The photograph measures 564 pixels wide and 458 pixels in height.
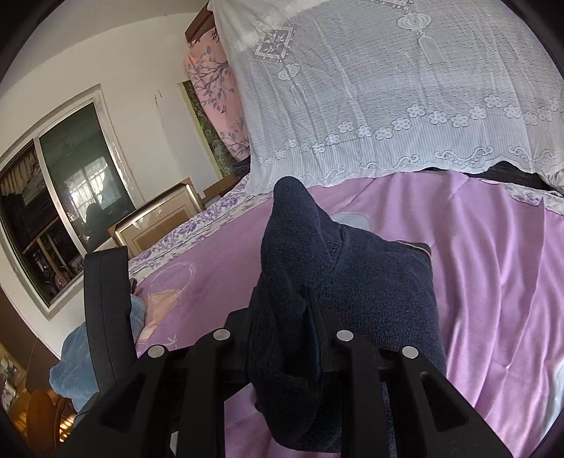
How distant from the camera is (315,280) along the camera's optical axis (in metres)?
0.122

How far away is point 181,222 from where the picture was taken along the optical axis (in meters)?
1.335

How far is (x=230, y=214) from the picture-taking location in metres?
0.721

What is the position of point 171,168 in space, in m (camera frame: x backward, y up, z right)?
(-1.253, 0.475, -0.744)

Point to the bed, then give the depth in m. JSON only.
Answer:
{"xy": [388, 88], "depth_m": 0.418}

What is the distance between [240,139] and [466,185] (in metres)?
1.188

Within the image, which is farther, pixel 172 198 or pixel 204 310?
pixel 172 198

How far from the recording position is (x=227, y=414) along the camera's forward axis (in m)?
0.175

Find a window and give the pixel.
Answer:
(53,211)

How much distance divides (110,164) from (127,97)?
1.543 feet

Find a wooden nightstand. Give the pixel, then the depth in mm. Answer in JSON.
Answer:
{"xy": [159, 218], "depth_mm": 1253}

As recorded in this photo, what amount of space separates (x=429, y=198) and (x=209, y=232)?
1.963 ft

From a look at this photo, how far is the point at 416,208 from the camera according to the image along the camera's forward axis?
1.214 ft

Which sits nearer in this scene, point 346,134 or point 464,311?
point 464,311

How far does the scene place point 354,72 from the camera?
0.444m

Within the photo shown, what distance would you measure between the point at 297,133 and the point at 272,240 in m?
0.643

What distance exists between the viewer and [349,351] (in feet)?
0.225

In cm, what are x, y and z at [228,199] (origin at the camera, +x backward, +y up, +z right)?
(-81.5, 15.8, -21.2)

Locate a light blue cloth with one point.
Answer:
[78, 356]

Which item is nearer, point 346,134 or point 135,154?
point 346,134

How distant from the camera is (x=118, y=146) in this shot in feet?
3.265
